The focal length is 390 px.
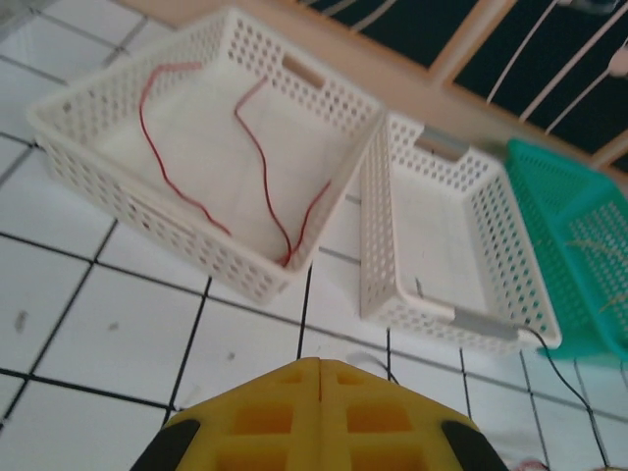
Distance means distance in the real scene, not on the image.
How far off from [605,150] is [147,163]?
73.7 centimetres

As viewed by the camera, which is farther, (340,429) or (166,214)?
(166,214)

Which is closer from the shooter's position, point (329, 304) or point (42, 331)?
point (42, 331)

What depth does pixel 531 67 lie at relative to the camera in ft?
1.868

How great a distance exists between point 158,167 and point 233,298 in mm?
167

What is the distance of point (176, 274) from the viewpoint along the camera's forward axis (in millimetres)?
360

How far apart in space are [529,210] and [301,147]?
0.322m

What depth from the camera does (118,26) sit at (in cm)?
51.9

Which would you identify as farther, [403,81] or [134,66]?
[403,81]

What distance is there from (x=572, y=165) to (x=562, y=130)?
0.060 m

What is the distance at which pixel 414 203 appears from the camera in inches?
22.36

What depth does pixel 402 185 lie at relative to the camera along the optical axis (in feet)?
1.900

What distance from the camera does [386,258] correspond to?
0.395m

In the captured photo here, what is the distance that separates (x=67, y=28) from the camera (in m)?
0.477

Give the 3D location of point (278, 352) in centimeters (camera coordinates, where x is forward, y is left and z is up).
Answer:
(35.9, 3.1, -10.6)

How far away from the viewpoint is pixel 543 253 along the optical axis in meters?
0.496

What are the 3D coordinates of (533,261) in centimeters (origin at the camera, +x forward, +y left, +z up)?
(46.9, -26.9, -2.9)

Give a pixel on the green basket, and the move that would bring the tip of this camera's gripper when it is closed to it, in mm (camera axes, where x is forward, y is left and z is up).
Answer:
(579,225), offset (604, -484, 57)

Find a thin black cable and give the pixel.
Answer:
(558,374)
